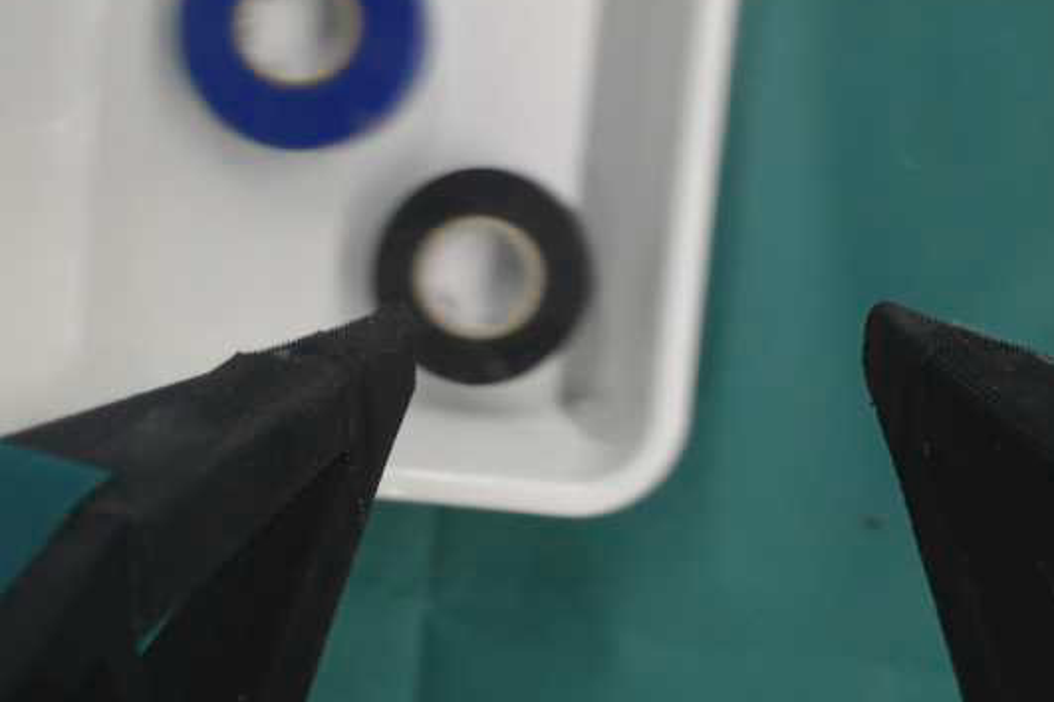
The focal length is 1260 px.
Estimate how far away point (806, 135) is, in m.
0.39
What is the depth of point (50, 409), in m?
0.40
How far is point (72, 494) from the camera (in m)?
0.10
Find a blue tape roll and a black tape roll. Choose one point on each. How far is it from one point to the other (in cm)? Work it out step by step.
Blue tape roll: pixel (324, 112), depth: about 37.8 cm
Black tape roll: pixel (491, 197), depth: about 38.0 cm
Gap across the image: about 5.6 cm
Depth gap = 38.0 - 37.8 = 0.2 cm
Total distance = sqrt(gap across the image^2 + depth gap^2) = sqrt(5.6^2 + 0.2^2) = 5.6 cm
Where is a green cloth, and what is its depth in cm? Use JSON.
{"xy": [999, 127], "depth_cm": 39.0}
